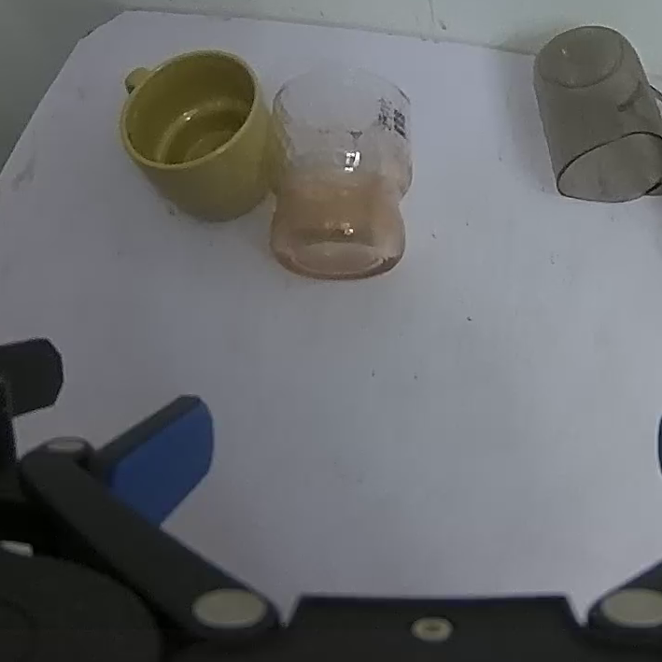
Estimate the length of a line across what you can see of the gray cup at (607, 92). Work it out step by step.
Actual span ≈ 10.9 cm
Edge pixels: (591, 25), (633, 200)
Span in the image = √((633 − 591)² + (200 − 25)²) = 180 px
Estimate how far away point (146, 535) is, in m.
0.068
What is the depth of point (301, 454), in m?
0.359
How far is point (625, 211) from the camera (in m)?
0.416
